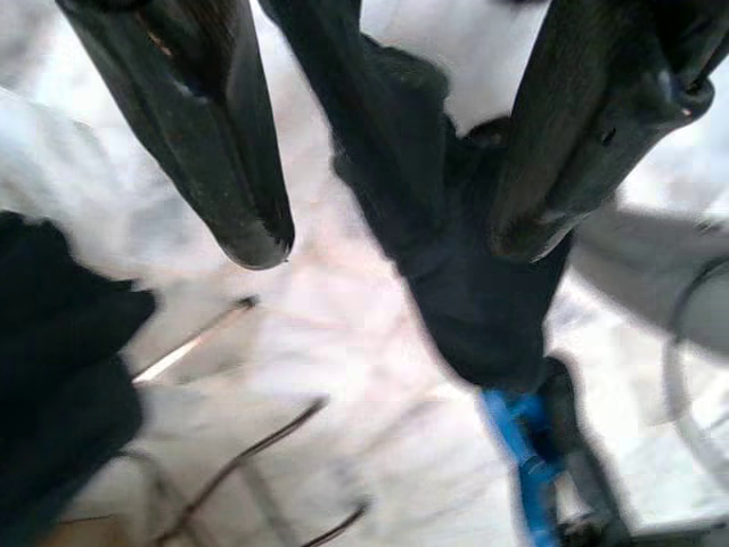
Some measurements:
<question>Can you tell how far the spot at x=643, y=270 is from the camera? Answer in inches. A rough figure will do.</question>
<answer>13 in or so.</answer>
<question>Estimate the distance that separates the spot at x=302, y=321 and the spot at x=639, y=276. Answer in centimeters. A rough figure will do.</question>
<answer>Straight line: 79 cm.</answer>
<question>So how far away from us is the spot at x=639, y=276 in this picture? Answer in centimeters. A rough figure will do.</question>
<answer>33 cm or so.</answer>
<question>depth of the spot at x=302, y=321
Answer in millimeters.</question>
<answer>1035 mm, roughly.</answer>
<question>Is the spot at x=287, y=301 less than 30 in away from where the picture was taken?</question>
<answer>Nope.</answer>
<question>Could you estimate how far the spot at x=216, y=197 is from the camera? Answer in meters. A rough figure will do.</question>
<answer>0.07 m.</answer>
